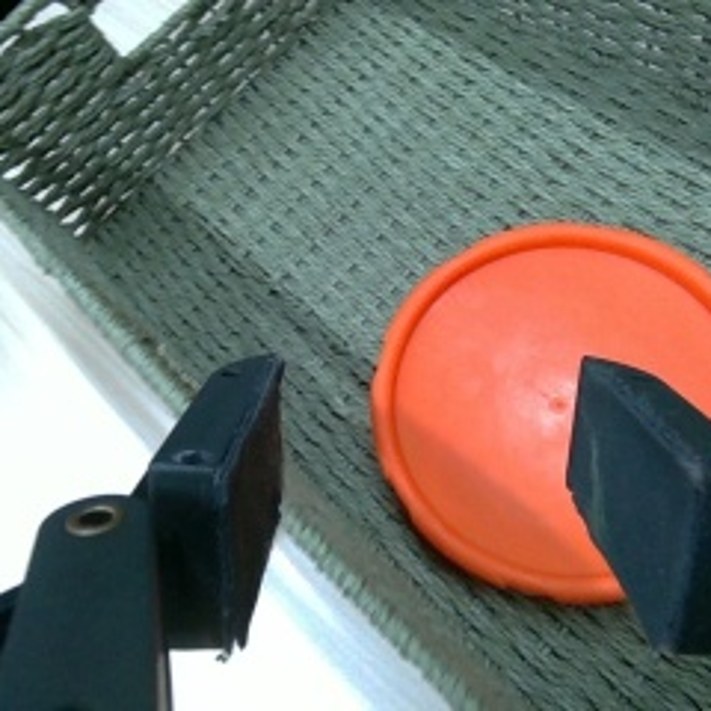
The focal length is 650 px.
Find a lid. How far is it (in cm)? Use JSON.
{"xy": [508, 368], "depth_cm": 26.5}
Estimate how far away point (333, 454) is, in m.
0.287
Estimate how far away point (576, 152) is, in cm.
31.0
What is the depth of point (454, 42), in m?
0.356
